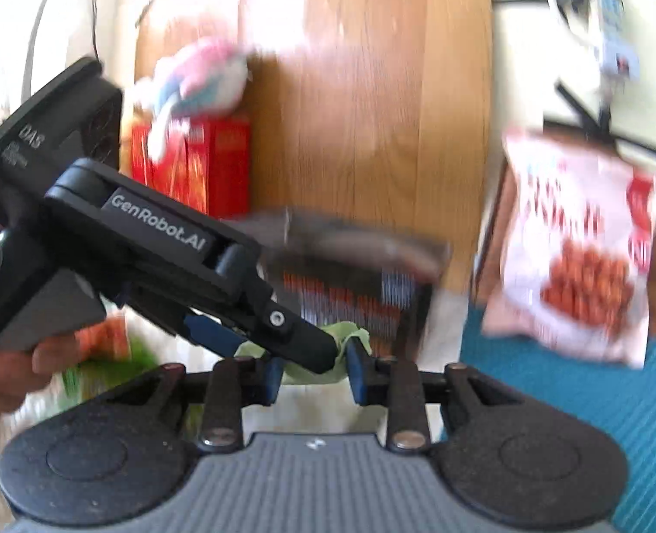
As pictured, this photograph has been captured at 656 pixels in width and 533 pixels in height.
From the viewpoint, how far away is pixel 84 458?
4.0 centimetres

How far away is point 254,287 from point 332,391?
0.447 ft

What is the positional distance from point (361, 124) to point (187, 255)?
378 mm

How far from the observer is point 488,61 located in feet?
0.963

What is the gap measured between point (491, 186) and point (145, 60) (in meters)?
0.753

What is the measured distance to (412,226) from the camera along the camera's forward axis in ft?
1.424

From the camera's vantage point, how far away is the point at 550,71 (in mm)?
276

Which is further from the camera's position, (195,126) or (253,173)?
(253,173)

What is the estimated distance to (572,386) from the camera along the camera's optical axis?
0.203m

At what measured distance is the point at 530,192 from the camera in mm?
284

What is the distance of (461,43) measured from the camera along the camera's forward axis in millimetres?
300

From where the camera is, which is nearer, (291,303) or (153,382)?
(153,382)

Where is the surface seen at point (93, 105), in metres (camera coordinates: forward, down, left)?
(0.106, -0.076, 0.108)

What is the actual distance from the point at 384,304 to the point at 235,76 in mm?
386

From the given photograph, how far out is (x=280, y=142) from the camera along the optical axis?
1.528 feet

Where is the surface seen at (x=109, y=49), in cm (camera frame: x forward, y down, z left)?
(57.1, -60.0, 58.6)

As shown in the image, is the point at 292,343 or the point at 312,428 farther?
the point at 312,428
